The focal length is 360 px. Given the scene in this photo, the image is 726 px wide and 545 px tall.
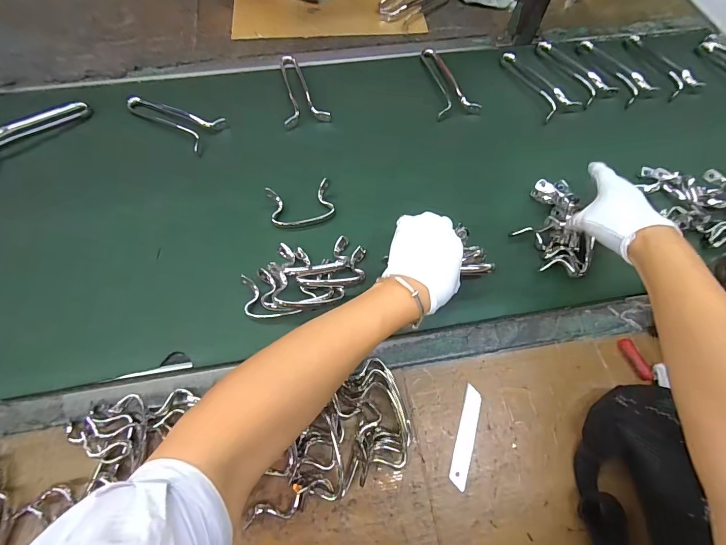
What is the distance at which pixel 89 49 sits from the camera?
624mm

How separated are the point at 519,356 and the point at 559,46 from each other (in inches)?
23.76

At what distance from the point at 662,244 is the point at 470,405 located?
0.810 ft

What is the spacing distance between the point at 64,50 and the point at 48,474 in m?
0.658

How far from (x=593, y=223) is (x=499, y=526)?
33.2 centimetres

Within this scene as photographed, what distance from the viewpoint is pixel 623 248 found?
1.194ft

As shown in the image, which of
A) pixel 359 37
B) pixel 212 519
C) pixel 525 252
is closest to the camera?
pixel 212 519

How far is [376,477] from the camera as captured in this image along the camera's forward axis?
0.376 m

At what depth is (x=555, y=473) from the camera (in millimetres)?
382

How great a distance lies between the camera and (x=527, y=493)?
1.230ft

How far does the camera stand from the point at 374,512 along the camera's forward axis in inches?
14.34

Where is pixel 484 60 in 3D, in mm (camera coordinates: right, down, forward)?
(220, -383, 651)

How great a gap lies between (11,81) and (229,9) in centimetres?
39.8

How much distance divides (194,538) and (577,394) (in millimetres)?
406

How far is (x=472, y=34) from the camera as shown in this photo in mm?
692

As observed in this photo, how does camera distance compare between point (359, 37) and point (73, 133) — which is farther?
point (359, 37)

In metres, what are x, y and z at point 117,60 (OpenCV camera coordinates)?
(-0.424, -0.366, 0.620)

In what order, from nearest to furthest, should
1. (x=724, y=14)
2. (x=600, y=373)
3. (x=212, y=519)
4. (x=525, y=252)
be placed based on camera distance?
(x=212, y=519) < (x=724, y=14) < (x=600, y=373) < (x=525, y=252)

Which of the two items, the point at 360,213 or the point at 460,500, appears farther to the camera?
the point at 360,213

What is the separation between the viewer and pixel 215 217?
778mm

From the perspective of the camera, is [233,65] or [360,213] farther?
[233,65]

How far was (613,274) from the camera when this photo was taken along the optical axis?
45.0 centimetres

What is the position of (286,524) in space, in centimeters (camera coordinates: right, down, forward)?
(-7.6, 24.9, 35.7)
